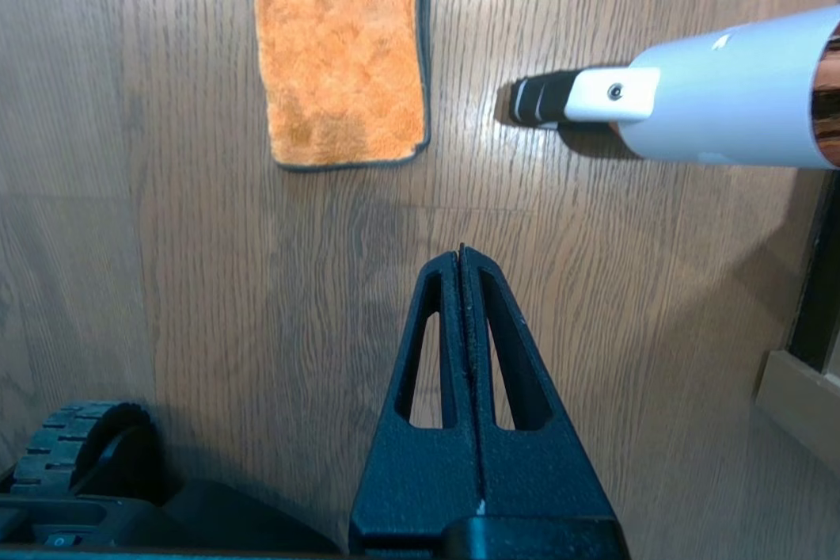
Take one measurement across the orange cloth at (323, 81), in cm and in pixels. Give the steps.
Actual size ~ 13.4 cm
Opposite edges: (265, 85), (421, 77)
Size in pixels = sqrt((421 - 265)**2 + (85 - 77)**2) = 156 px
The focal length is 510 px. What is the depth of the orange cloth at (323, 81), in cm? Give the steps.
Depth = focal length * actual size / size in pixels = 510 * 13.4 / 156 = 43.8 cm
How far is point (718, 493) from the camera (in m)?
0.55
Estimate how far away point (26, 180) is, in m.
0.47
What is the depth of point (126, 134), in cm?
45.7
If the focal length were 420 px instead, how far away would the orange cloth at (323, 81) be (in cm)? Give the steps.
Depth = focal length * actual size / size in pixels = 420 * 13.4 / 156 = 36.1 cm
